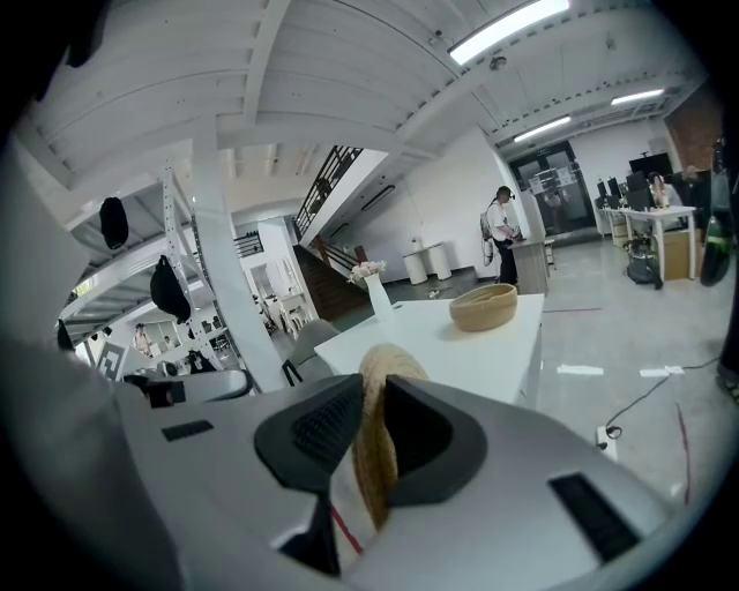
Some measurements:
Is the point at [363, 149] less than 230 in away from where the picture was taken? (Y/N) Y
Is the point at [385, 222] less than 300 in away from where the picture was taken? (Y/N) Y
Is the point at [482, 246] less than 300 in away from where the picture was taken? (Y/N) Y
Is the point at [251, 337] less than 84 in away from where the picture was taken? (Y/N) Y
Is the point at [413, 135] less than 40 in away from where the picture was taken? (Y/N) N
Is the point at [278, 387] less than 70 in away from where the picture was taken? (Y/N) Y
